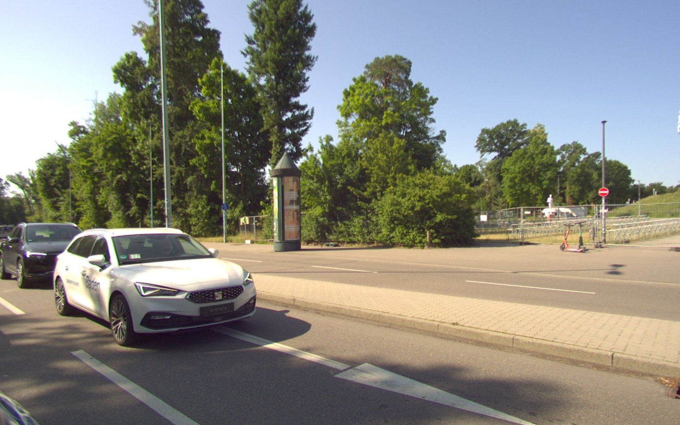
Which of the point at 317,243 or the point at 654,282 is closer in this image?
the point at 654,282

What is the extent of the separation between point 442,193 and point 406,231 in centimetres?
275

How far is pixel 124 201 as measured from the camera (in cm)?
4976

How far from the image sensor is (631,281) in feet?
35.1

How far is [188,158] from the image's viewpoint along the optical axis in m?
40.7

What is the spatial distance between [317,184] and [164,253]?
20.5m

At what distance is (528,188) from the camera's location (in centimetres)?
7127

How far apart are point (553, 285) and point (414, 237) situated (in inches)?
459

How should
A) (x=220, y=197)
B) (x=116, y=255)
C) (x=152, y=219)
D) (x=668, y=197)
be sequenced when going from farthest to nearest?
(x=668, y=197) > (x=152, y=219) > (x=220, y=197) > (x=116, y=255)

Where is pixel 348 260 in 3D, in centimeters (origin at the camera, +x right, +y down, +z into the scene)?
(39, 201, 1741)

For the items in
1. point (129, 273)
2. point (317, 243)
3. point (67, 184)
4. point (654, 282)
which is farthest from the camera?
point (67, 184)

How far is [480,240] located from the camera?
26.6 m

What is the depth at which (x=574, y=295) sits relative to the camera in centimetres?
858

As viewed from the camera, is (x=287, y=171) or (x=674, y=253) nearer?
(x=674, y=253)

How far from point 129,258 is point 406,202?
16709mm

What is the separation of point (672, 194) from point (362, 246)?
248 ft

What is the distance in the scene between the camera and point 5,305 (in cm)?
777

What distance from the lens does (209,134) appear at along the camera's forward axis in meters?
38.0

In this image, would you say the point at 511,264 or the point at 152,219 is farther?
the point at 152,219

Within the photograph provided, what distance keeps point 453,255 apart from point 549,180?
6036 cm

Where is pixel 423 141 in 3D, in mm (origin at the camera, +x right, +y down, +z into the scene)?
(10611, -8705, 51056)

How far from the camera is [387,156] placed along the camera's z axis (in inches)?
945

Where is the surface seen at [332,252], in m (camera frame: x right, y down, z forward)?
(-0.40, 2.07, 21.67)
